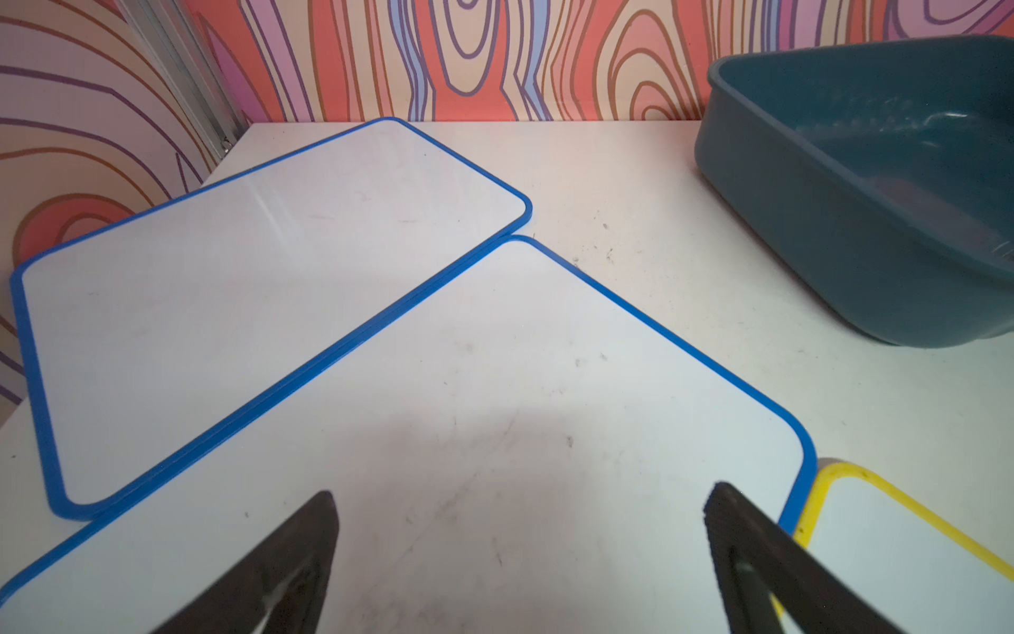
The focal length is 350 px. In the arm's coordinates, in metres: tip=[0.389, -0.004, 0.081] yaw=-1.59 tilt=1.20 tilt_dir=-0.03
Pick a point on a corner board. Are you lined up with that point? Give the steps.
Corner board: pixel (247, 285)
Going straight down, the gripper lands at: (503, 559)
Error right in the picture ≈ -0.164 m
Error up in the picture ≈ 0.138 m
Picture right, in the arm's axes = (cos(yaw), sin(yaw)) = (cos(-1.59), sin(-1.59)) = (-0.019, -1.000)
Picture up, in the arm's axes = (-sin(yaw), cos(yaw)) = (1.000, -0.019)
Move = error right × picture right + error up × picture up = -0.164 × (-0.019, -1.000) + 0.138 × (1.000, -0.019) = (0.141, 0.161) m
New position = tip + move = (0.389, -0.004) + (0.141, 0.161) = (0.530, 0.157) m
Length of the move = √(0.141² + 0.161²) = 0.214 m
Lined up (within 0.02 m)? 0.214 ≥ 0.02, so no
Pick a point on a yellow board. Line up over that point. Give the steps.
Yellow board: pixel (889, 539)
Going straight down, the gripper lands at: (503, 559)
Error right in the picture ≈ 0.162 m
Error up in the picture ≈ 0.006 m
Picture right, in the arm's axes = (cos(yaw), sin(yaw)) = (cos(-1.59), sin(-1.59)) = (-0.019, -1.000)
Picture up, in the arm's axes = (-sin(yaw), cos(yaw)) = (1.000, -0.019)
Move = error right × picture right + error up × picture up = 0.162 × (-0.019, -1.000) + 0.006 × (1.000, -0.019) = (0.003, -0.162) m
New position = tip + move = (0.389, -0.004) + (0.003, -0.162) = (0.392, -0.166) m
Length of the move = √(0.003² + (-0.162)²) = 0.162 m
Lined up before moving (within 0.02 m)? 0.162 ≥ 0.02, so no
